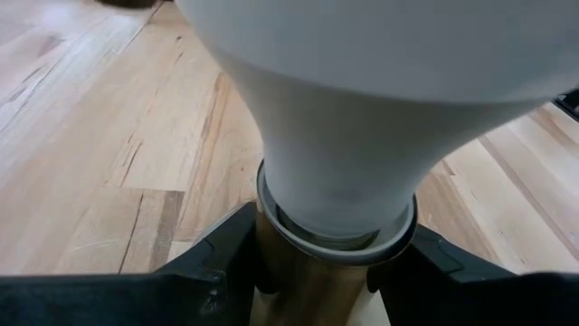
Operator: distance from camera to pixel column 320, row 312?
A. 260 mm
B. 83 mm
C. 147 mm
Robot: B
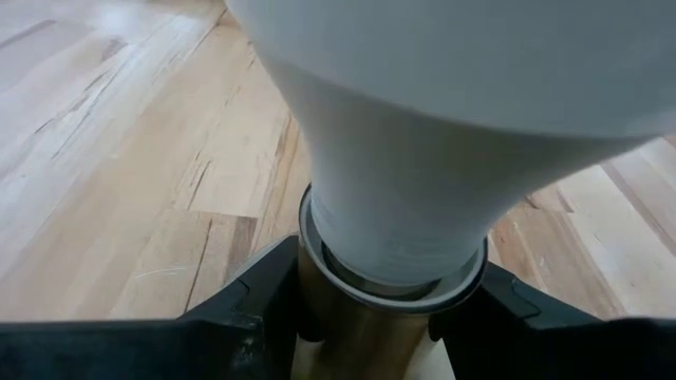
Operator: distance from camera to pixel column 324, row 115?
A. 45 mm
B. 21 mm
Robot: A
